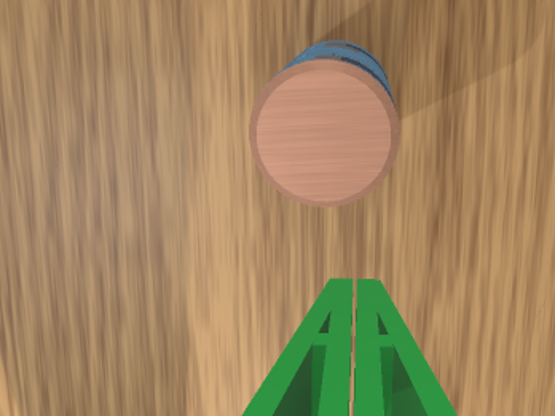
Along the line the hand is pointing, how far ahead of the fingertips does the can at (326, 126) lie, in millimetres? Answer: 168mm
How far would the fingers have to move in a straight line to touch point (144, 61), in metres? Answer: 0.32m
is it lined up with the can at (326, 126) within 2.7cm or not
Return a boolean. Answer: true
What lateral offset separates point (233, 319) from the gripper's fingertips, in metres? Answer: left: 0.08m
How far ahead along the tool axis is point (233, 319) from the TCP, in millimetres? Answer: 293mm
